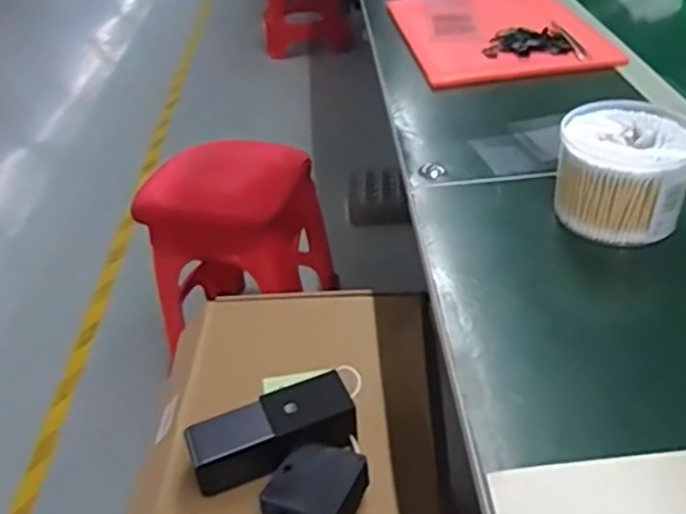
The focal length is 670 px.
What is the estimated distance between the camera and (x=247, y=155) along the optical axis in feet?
4.336

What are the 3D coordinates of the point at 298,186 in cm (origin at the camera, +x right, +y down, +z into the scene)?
(-8.4, -13.3, 127.9)

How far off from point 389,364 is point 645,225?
325 mm

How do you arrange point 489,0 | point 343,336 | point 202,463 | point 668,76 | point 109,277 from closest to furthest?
point 202,463
point 343,336
point 489,0
point 668,76
point 109,277

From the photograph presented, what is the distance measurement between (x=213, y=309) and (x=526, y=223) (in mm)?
391

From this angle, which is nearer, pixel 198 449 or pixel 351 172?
pixel 198 449

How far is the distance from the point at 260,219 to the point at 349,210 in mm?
716

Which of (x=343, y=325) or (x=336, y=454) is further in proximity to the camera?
(x=343, y=325)

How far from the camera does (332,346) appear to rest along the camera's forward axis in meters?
0.778

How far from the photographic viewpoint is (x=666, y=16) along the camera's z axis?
124.1 centimetres

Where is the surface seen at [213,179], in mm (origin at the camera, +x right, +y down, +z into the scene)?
(-238, -142, 1249)

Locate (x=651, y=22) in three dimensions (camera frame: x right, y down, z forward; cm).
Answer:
(58.9, -45.0, 125.4)

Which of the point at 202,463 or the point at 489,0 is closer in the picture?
the point at 202,463

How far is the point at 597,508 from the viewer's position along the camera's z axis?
36.9 cm

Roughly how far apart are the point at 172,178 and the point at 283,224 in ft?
0.742

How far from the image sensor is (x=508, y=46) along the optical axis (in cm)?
88.5

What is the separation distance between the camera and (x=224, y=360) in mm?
773

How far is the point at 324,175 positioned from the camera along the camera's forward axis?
202.7 cm

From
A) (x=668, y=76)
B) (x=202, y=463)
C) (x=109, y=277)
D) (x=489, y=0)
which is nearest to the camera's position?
(x=202, y=463)

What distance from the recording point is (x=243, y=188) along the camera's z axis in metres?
1.240

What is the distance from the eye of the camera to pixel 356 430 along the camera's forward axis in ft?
2.215

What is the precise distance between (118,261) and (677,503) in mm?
1631

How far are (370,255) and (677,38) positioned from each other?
0.926 metres
